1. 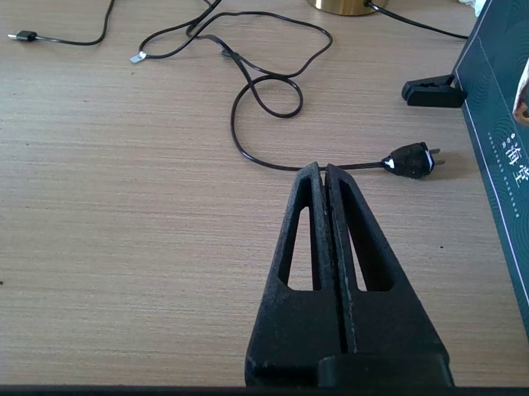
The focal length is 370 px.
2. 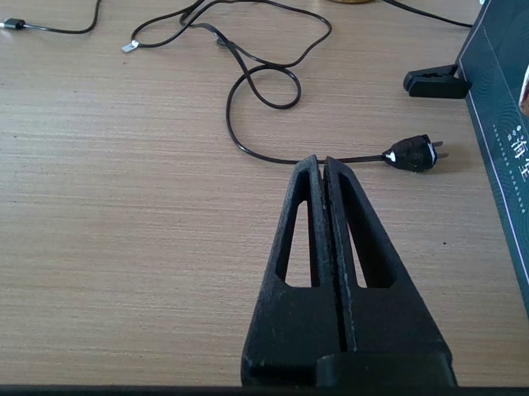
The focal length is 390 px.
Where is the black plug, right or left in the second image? Right
